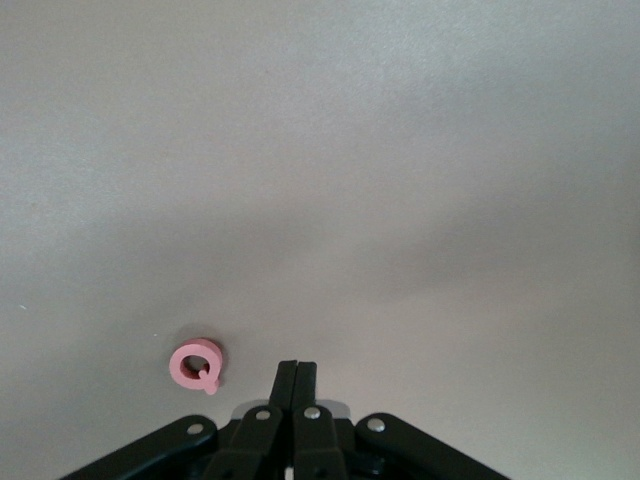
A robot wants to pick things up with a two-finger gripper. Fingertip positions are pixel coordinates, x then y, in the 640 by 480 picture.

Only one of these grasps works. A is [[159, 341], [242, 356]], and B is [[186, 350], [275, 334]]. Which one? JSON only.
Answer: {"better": "A", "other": "finger_hits_object"}

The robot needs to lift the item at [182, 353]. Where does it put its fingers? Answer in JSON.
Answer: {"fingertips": [[159, 346], [240, 374]]}

